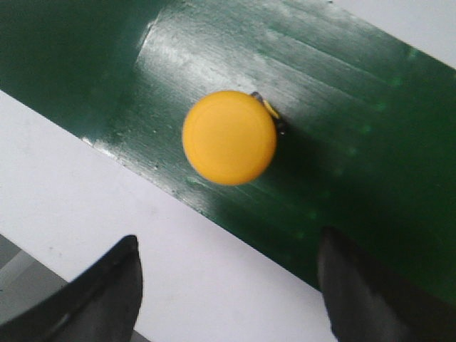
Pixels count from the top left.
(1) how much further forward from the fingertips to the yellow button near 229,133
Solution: 3.6 centimetres
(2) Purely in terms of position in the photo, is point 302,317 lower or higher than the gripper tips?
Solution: lower
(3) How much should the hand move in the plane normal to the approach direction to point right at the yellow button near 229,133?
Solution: 0.2 centimetres to the left, 3.3 centimetres up
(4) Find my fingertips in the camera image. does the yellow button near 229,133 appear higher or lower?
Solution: higher
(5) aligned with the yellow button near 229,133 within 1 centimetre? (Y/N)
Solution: N
